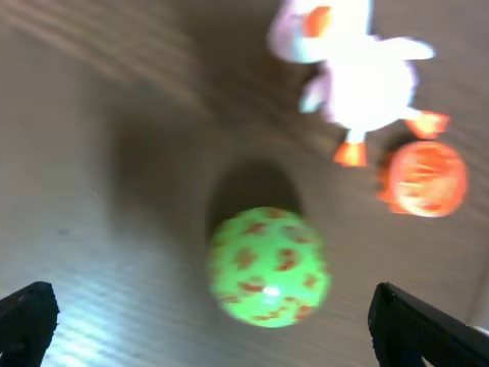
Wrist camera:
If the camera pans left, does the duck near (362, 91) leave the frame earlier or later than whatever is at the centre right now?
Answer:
Earlier
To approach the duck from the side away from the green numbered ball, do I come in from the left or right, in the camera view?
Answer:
Right
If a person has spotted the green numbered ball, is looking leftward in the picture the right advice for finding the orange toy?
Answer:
No
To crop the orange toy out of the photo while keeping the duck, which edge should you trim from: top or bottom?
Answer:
Bottom
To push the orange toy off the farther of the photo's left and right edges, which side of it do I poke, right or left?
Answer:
Right
